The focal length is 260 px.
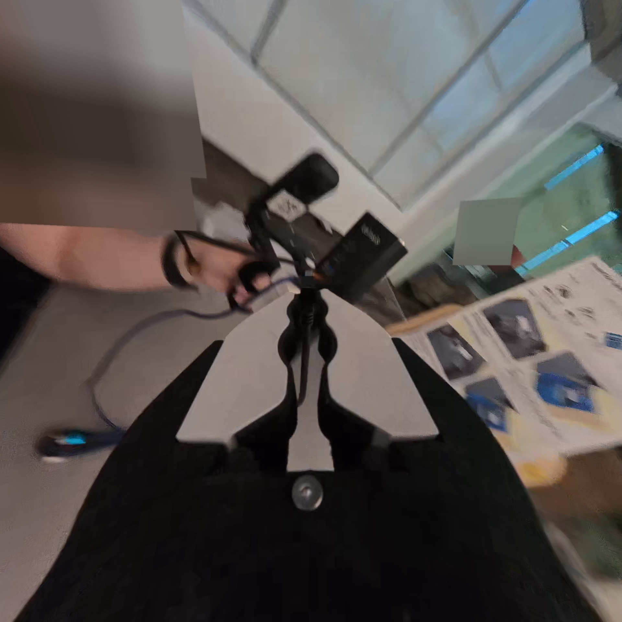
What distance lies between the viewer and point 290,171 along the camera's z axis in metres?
0.271

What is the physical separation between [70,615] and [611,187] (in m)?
5.854

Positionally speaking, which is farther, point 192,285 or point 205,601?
point 192,285

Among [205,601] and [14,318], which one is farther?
[14,318]

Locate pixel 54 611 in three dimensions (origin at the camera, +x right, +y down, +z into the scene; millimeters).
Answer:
(-39, 45, 40)

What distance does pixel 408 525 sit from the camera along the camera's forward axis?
0.046m

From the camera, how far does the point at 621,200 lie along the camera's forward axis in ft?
12.364

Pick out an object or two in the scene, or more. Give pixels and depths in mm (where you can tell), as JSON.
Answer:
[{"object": "pale illustrated instruction sheet", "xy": [525, 363], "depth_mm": 467}, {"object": "thin black cable", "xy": [304, 357]}]

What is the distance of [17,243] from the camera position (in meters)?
0.342

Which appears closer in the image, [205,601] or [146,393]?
[205,601]

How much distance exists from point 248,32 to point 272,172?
3.403 ft

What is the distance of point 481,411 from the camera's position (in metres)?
0.469

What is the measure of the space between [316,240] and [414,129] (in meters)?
1.540

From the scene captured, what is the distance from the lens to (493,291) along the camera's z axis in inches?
156.84

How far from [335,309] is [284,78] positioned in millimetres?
2984

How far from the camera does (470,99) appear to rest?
8.610ft

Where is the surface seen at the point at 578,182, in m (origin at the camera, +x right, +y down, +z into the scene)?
(3.624, -1.734, 3.532)

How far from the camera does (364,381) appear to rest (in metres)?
0.079
